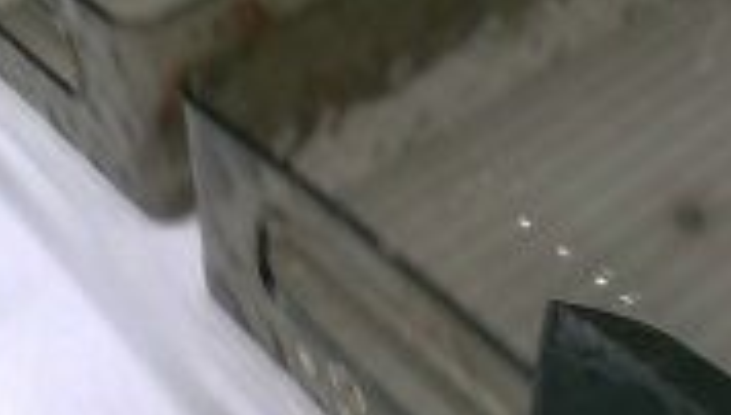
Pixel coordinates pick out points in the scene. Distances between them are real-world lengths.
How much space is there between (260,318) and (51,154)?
115 mm

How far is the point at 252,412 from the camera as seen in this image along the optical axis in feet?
0.777

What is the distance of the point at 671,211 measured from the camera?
298mm

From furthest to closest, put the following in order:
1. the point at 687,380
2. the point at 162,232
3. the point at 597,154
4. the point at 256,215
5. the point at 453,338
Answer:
the point at 597,154
the point at 162,232
the point at 256,215
the point at 453,338
the point at 687,380

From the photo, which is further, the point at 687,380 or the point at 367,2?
the point at 367,2

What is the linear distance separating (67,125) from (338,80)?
0.100 m

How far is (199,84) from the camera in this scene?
0.216m

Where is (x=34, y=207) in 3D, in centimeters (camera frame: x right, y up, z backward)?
(-11.0, 0.1, -28.5)

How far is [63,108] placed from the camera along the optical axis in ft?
0.952

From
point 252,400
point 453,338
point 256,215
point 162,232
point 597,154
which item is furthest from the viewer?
point 597,154

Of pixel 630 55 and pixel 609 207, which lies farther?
pixel 630 55

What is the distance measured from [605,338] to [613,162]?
0.755 feet

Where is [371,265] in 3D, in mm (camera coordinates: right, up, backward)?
(1, -12, -182)

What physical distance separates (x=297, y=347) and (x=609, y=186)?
0.124 metres

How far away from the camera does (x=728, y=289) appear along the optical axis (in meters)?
0.277

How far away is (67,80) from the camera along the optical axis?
10.95 inches

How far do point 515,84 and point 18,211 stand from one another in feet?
0.582

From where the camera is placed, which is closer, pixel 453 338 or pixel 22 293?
pixel 453 338

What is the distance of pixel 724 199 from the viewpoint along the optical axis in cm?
30.2

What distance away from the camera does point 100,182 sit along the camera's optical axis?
29.5cm

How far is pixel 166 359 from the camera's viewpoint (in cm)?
24.7

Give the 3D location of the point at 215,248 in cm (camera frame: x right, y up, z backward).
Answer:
(-4.1, -1.1, -24.2)

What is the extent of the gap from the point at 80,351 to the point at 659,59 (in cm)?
22.9
